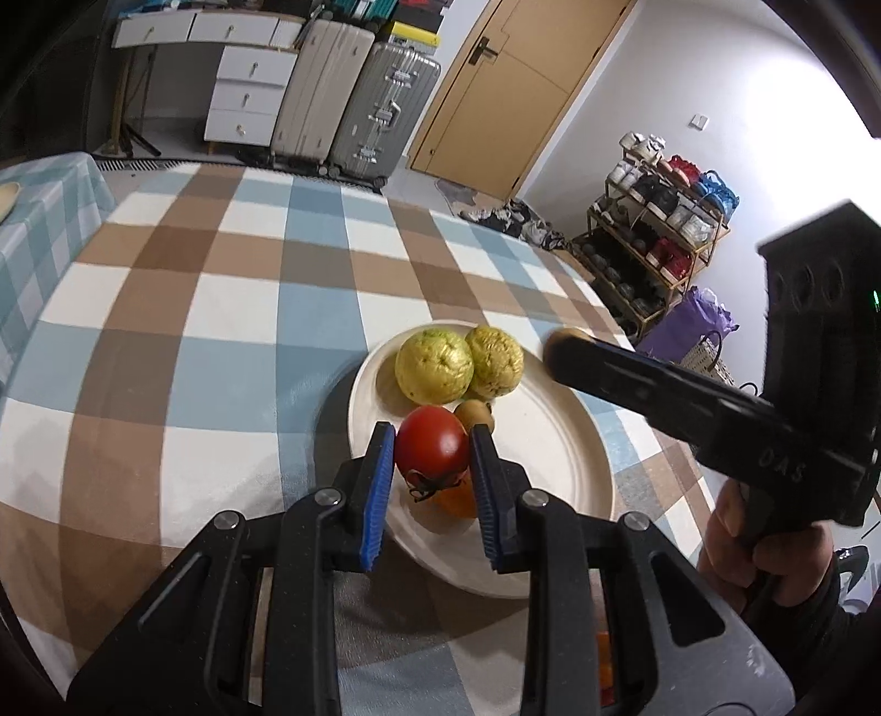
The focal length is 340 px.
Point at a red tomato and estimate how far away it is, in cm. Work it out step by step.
Pixel: (433, 438)
Edge pixels: (411, 412), (451, 484)
Apparent span = sqrt((451 - 411)^2 + (484 - 412)^2) = 82 px
Physical span ≈ 3.0 cm
Depth = focal length * physical span / apparent span = 340 * 3.0 / 82 = 12.4 cm
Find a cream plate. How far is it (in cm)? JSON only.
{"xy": [545, 431], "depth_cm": 25.3}
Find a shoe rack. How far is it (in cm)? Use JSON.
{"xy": [674, 289], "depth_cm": 126.4}
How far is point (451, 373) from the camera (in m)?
0.193
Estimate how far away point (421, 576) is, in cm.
14.6
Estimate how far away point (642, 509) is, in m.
0.243
